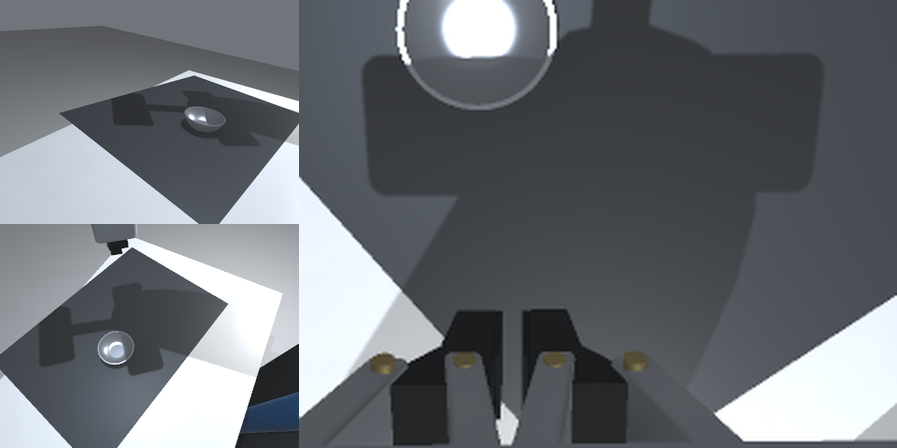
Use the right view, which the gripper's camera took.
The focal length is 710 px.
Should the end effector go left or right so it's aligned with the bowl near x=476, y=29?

left

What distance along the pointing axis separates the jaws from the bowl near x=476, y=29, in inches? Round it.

11 inches

